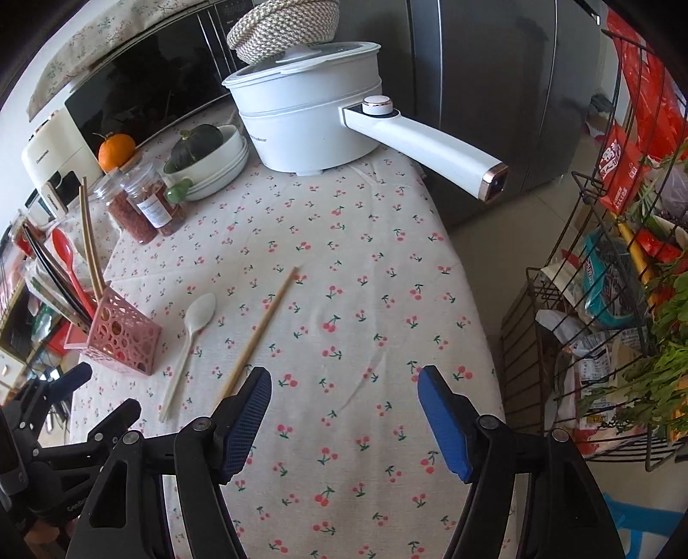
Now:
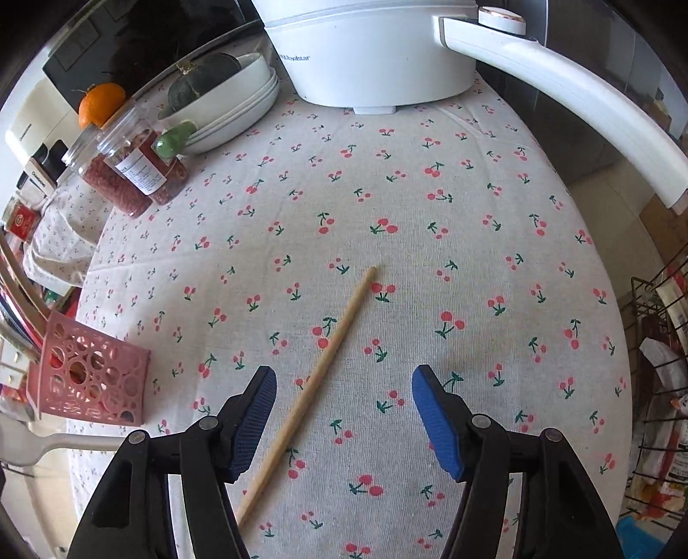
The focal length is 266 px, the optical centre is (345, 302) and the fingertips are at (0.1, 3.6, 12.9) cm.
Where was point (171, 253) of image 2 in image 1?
[177, 267]
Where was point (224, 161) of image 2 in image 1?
[211, 208]
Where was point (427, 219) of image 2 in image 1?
[328, 240]
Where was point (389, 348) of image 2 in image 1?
[301, 305]
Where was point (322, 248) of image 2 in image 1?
[270, 260]
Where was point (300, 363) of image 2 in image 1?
[255, 318]
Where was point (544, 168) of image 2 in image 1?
[416, 198]
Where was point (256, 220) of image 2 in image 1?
[233, 246]
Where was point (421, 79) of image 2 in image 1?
[336, 150]
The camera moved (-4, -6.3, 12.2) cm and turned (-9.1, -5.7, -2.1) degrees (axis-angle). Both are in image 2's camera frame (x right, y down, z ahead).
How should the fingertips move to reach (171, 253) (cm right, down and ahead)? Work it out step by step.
Match in image 1: (177, 267)
Lens distortion: too large to triangulate
Depth by eye ~ 20.6 cm
Right of the camera ~ -16.3 cm
Down from the camera ~ -4.6 cm
Offset = (right, down, depth) - fingertips = (-16.3, -4.6, 20.6) - (0.1, 3.6, 12.9) = (-16.4, -8.2, 7.7) cm
Between the fingers? no
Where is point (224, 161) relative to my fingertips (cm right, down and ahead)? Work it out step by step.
Match in image 1: (211, 208)
Lens distortion: too large to triangulate
Depth by eye ~ 23.8 cm
Right of the camera ~ -13.3 cm
Down from the camera ~ -15.5 cm
Offset = (right, down, depth) - fingertips = (-13.3, -15.5, 23.8) - (0.1, 3.6, 12.9) = (-13.4, -19.1, 10.9) cm
Between the fingers? no
